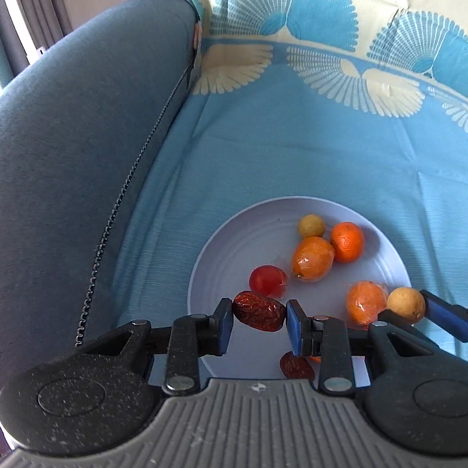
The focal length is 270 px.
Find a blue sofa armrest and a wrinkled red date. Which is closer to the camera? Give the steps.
Blue sofa armrest: at (63, 135), depth ≈ 15.6 cm
Wrinkled red date: at (261, 312), depth ≈ 13.5 cm
Depths: 13.5 < 15.6
Answer: wrinkled red date
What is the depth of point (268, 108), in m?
0.346
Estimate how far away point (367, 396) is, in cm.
5.3
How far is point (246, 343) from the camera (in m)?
0.204
